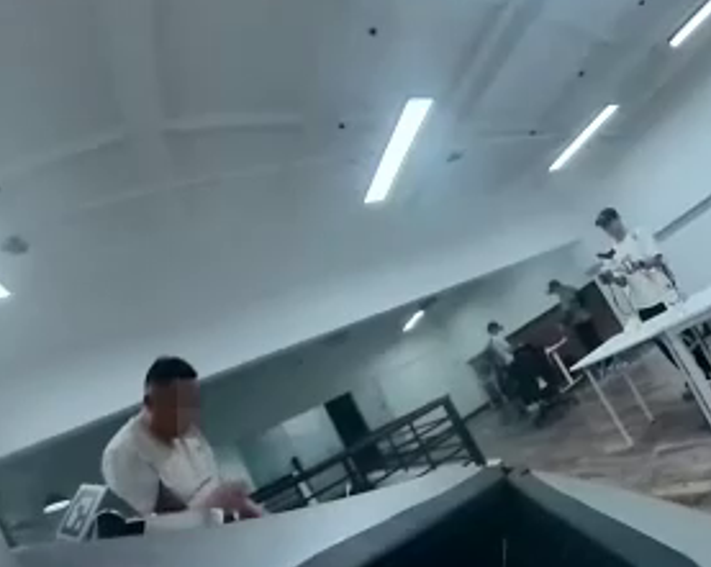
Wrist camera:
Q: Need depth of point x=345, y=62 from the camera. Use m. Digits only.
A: 3.588
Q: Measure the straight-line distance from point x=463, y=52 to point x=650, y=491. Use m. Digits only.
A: 4.367
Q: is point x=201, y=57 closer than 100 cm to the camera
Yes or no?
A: No.
